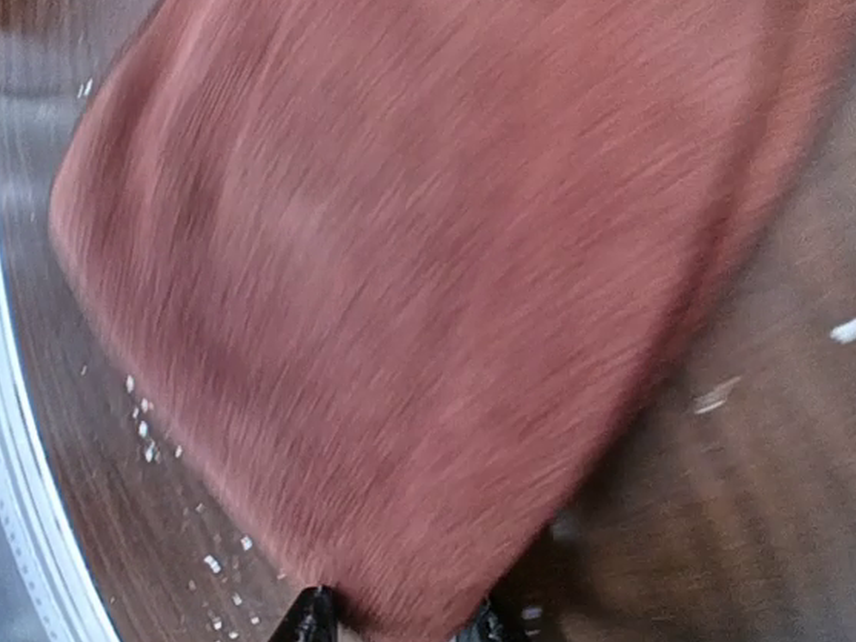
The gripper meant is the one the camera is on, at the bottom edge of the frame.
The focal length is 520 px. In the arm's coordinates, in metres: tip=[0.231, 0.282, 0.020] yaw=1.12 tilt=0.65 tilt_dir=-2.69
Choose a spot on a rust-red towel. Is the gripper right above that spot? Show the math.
Rust-red towel: pixel (397, 226)
Spot straight below the gripper: (400, 607)
Offset right in the picture ≈ 0.000 m
Offset up in the picture ≈ 0.072 m
Picture right, in the arm's axes = (cos(yaw), sin(yaw)) = (cos(1.12), sin(1.12)) = (0.436, 0.900)
Picture up, in the arm's axes = (-sin(yaw), cos(yaw)) = (-0.900, 0.436)
Move = offset right * picture right + offset up * picture up = 0.000 * (0.436, 0.900) + 0.072 * (-0.900, 0.436) = (-0.065, 0.031) m
Goal = tip + move = (0.231, 0.282) + (-0.065, 0.031) = (0.166, 0.313) m
Distance to move = sqrt((-0.065)^2 + 0.031^2) = 0.072 m
Lined up (within 0.02 m)? 0.072 >= 0.02, so no
